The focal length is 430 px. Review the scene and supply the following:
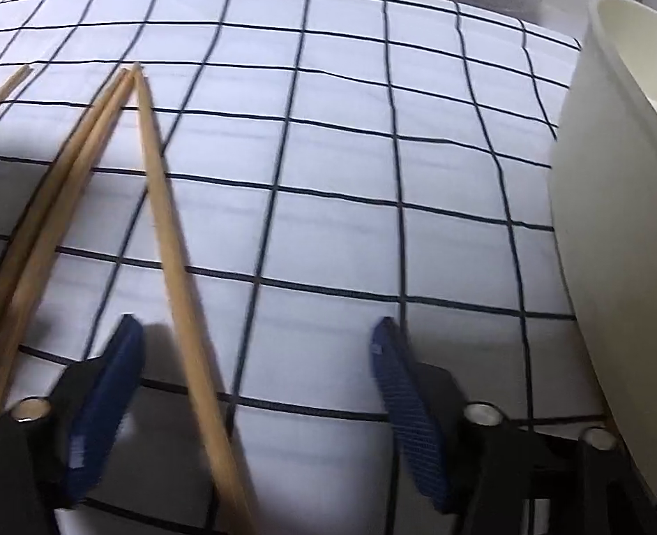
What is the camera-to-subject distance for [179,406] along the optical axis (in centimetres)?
11.0

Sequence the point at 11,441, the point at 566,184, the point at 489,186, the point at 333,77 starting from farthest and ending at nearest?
the point at 333,77, the point at 489,186, the point at 566,184, the point at 11,441

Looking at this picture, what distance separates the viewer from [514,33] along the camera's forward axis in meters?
0.229

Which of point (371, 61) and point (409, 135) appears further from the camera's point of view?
point (371, 61)

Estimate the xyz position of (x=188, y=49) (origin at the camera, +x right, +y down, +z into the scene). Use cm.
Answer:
(-7.1, -11.5, 19.7)

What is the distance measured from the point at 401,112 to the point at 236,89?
0.077m

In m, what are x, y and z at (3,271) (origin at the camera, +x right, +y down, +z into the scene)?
(-0.111, 0.004, 0.117)

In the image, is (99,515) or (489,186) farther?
(489,186)

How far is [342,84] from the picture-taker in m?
0.193

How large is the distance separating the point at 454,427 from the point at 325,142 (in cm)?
12.6

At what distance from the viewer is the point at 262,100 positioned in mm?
179

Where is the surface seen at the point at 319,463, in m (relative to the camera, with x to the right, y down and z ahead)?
(-0.001, 0.053, 0.109)

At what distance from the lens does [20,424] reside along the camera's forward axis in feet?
0.197

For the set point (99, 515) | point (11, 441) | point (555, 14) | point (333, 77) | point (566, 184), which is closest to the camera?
point (11, 441)

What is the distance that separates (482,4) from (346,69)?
6.52 inches

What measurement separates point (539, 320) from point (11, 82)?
27.4cm

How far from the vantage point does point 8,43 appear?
0.616 ft

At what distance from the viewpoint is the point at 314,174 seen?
16.0 centimetres

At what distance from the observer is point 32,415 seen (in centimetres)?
6.3

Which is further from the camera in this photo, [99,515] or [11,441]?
[99,515]

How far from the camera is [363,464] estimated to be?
0.110m

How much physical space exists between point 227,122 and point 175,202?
0.047m
